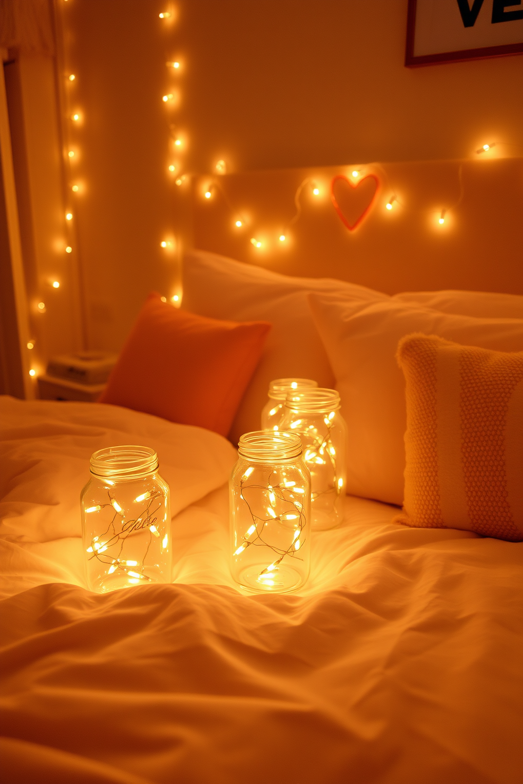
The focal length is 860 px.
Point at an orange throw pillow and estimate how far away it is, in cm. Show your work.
Location: (185, 365)
Edges: (111, 373), (259, 359)
Size in pixels = √((259 - 111)² + (373 - 359)²) = 149 px
Real size ≈ 37.7 cm
Depth = focal length · real size / size in pixels = 860 · 37.7 / 149 = 217.6 cm
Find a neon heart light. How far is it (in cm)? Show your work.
Location: (353, 197)
Edges: (344, 223), (368, 174)
Size in pixels = √((368 - 344)² + (223 - 174)²) = 55 px
Real size ≈ 15.8 cm
Depth = focal length · real size / size in pixels = 860 · 15.8 / 55 = 247.1 cm
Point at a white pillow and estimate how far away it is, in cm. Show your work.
Location: (267, 305)
Edges: (194, 250), (331, 385)
Size in pixels = √((331 - 194)² + (385 - 250)²) = 192 px
Real size ≈ 51.2 cm
Depth = focal length · real size / size in pixels = 860 · 51.2 / 192 = 229.3 cm
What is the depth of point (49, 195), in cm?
325.7
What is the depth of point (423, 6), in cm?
232.7
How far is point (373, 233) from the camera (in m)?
2.451
